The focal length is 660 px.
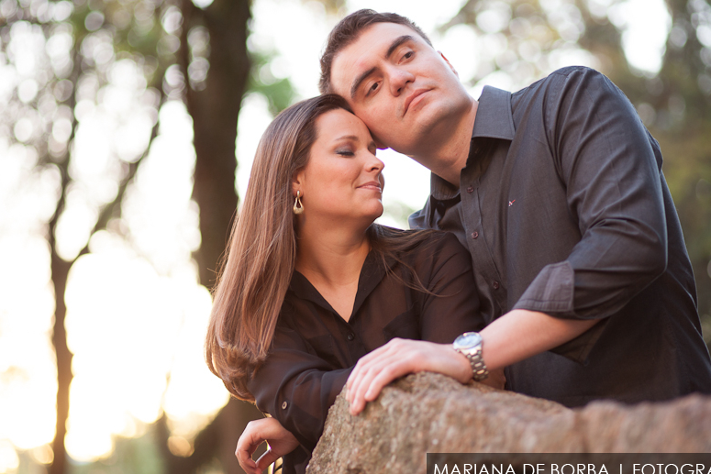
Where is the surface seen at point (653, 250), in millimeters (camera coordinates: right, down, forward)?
(875, 40, 1976)

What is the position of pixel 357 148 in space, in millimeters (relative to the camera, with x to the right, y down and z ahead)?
(8, -410, 3048)

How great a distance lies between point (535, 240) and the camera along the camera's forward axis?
8.20 feet

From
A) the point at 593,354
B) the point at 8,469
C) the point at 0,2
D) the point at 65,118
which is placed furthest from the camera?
the point at 8,469

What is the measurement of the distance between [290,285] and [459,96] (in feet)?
3.70

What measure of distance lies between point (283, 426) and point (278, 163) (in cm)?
116

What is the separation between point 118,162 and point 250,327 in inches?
440

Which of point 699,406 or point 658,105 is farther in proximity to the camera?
point 658,105

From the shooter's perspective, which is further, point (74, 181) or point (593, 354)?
point (74, 181)

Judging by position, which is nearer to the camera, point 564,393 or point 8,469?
point 564,393

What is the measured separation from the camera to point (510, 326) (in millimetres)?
1996

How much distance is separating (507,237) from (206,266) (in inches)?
163

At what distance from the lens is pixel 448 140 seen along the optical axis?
120 inches

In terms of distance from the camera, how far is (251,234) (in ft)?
9.81

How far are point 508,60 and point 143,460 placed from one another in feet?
73.6

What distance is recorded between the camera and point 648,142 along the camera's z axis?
225 cm

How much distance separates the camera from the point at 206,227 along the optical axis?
21.3ft

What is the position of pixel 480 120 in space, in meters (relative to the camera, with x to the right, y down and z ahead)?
(0.53, -0.50, 2.84)

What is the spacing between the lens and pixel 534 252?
98.3 inches

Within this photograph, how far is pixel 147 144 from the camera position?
501 inches

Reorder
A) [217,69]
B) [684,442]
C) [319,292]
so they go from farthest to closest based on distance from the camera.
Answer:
[217,69]
[319,292]
[684,442]

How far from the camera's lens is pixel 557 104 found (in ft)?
8.24

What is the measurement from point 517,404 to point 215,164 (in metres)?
5.27
